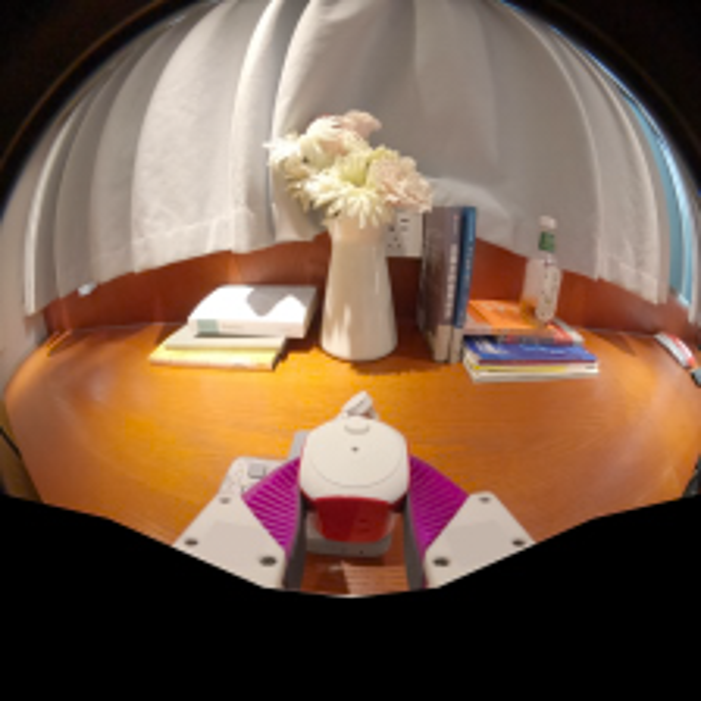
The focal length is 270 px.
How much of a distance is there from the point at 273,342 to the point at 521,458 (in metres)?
0.39

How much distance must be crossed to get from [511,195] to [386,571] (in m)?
0.64

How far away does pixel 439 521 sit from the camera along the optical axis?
8.5 centimetres

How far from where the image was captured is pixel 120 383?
37.1 centimetres

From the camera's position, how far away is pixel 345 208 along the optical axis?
269mm

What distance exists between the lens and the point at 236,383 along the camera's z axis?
38.3cm

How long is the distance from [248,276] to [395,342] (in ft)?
1.14

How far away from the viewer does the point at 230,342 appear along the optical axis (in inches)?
17.05

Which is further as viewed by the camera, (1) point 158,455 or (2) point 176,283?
(2) point 176,283

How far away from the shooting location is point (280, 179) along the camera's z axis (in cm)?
30.7

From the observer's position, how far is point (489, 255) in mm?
493

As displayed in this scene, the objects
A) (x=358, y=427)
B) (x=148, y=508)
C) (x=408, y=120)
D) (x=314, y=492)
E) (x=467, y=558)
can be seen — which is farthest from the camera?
(x=408, y=120)

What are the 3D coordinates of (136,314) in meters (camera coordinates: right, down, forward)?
(-0.640, -0.105, 0.619)

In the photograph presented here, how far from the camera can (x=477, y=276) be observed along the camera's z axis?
0.52 m

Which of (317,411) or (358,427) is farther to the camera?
(317,411)

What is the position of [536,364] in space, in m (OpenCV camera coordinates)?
(0.300, 0.024, 0.368)

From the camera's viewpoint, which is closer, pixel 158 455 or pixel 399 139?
pixel 158 455

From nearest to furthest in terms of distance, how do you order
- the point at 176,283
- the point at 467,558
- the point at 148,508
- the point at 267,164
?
the point at 467,558 < the point at 148,508 < the point at 267,164 < the point at 176,283

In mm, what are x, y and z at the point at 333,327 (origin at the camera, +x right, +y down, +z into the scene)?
(-27, -35, 421)

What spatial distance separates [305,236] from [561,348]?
1.601 feet

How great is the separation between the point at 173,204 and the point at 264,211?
0.21m

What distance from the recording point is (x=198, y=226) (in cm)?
43.8

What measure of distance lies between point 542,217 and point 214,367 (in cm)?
61.9
